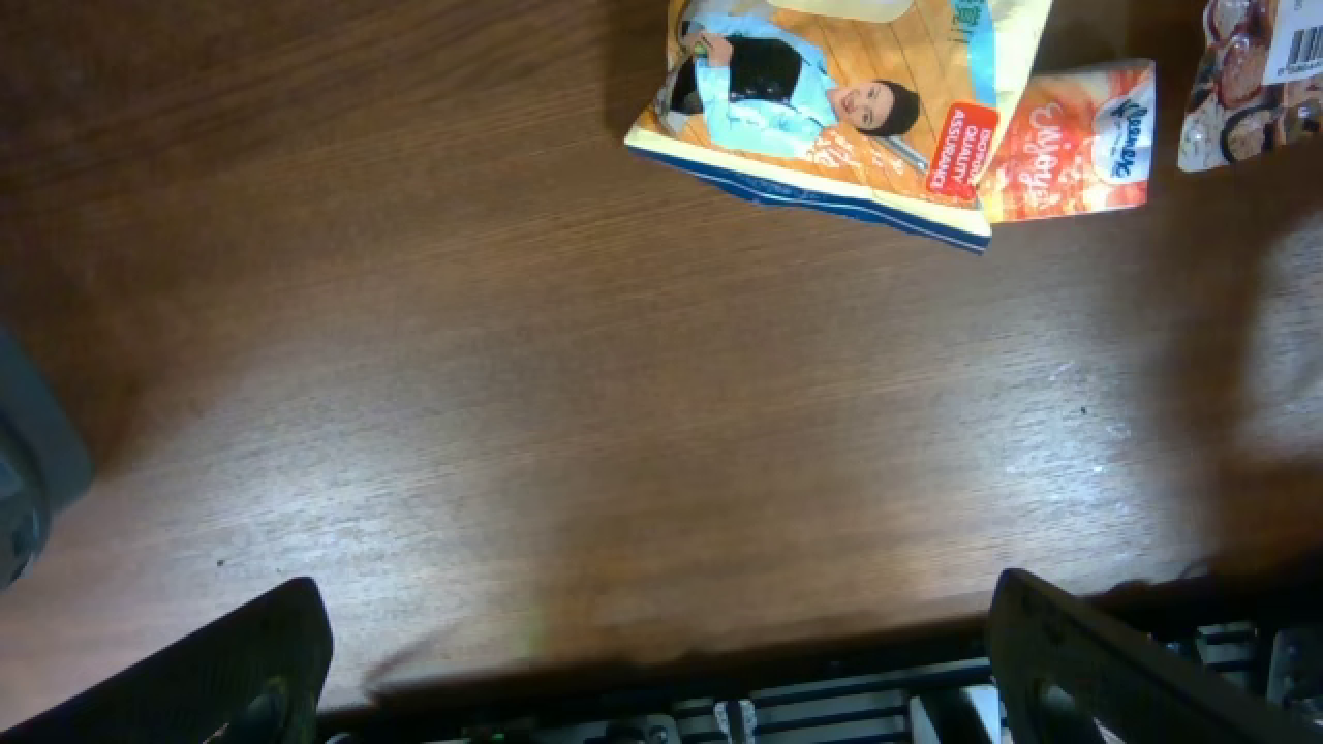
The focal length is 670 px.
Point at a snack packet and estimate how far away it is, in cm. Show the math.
Location: (834, 112)
Opposite edges: (668, 48), (1007, 124)
Apparent size = √((1007 - 668)² + (124 - 48)²) = 347 px
Physical size ≈ 11.5 cm
Distance from the camera = focal length × physical size / apparent size = 670 × 11.5 / 347 = 22.2 cm
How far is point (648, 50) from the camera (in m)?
0.263
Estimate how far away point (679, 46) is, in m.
0.232
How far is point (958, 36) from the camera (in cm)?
20.2
